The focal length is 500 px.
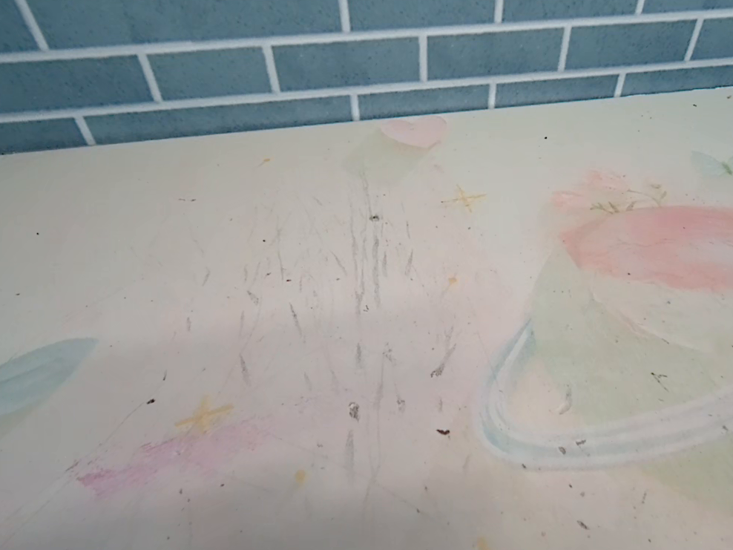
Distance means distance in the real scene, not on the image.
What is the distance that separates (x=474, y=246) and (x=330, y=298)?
0.295 feet

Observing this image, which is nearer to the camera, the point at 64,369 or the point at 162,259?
the point at 64,369

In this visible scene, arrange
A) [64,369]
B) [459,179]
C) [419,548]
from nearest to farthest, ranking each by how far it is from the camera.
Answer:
[419,548] → [64,369] → [459,179]

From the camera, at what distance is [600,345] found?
0.762 feet

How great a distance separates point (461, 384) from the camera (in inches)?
8.94

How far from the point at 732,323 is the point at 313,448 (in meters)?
0.216

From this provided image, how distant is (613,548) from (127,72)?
0.443 meters

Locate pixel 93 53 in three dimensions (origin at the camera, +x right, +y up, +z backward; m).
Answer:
(-0.198, 0.153, -0.418)

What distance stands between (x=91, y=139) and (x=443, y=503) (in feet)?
1.345

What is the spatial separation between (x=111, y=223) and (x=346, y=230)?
149 millimetres

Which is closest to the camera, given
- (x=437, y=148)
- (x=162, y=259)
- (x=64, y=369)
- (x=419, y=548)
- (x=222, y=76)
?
(x=419, y=548)

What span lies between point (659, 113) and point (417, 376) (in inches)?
12.57

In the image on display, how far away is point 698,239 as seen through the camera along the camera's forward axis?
278 mm

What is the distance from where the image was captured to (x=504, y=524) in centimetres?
18.0

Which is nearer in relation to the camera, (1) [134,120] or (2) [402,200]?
(2) [402,200]

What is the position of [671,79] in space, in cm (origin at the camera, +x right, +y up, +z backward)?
(29.6, 17.6, -44.8)

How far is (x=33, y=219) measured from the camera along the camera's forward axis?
1.178ft

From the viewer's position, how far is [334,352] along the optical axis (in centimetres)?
25.0

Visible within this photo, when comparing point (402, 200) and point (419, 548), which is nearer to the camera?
point (419, 548)

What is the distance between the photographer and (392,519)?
0.618 feet

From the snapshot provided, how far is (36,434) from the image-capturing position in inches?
9.42

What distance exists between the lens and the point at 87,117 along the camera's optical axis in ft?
1.466

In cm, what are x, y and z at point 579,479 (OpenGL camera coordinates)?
(8.6, -7.8, -18.7)
